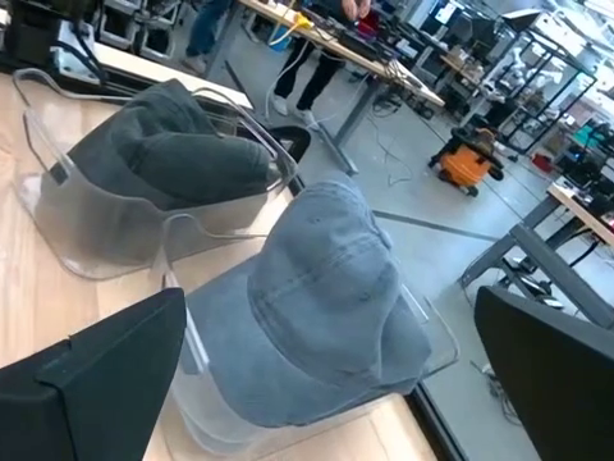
Q1. Robot self-check: advance 20 centimeters in gripper direction; still short of the blue-grey cap seen at [317, 295]?
A1. no

Q2. Tell me if the tool tip is pointed at the blue-grey cap seen at [317, 295] with no more than 4.2 centimeters of miss.
A2. no

